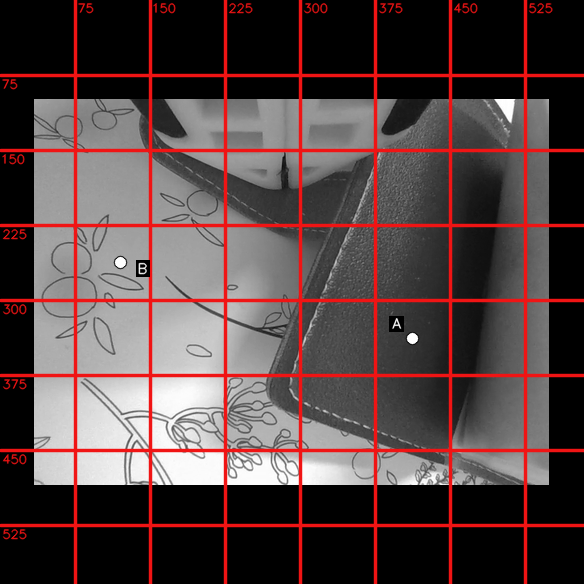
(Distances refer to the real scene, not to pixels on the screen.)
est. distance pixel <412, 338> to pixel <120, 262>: 8.1 centimetres
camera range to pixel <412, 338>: 8.3 centimetres
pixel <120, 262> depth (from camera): 8.4 centimetres
